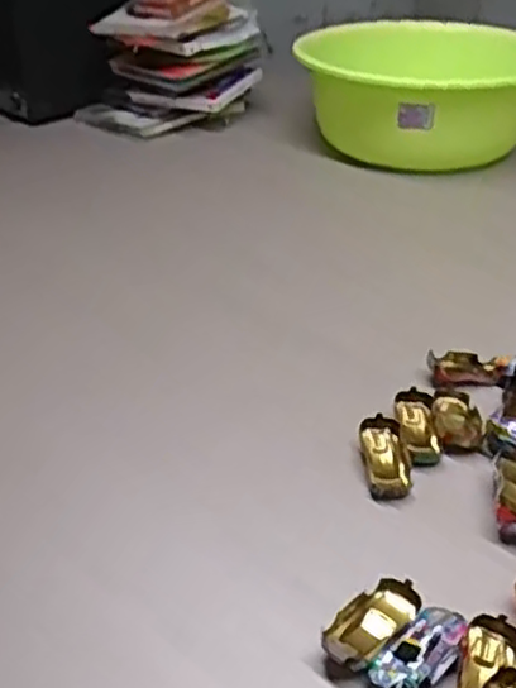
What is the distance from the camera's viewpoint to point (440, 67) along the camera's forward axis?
970mm

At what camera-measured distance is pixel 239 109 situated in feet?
4.048

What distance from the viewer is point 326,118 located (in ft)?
3.399

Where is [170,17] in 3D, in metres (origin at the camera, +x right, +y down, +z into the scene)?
(-0.109, -0.401, 1.109)

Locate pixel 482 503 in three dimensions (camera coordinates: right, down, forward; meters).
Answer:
(0.145, 0.104, 0.537)

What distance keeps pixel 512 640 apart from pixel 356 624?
0.079 metres

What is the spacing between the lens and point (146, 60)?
3.657ft

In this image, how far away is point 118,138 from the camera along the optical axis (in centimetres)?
112.9

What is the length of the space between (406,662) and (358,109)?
0.723 meters

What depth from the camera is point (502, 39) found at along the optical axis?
0.985 meters

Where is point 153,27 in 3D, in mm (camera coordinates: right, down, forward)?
(-129, -385, 1097)

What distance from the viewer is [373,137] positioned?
3.259ft

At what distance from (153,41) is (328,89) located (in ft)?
0.776

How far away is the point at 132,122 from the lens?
116.2 cm

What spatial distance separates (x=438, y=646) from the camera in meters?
0.402
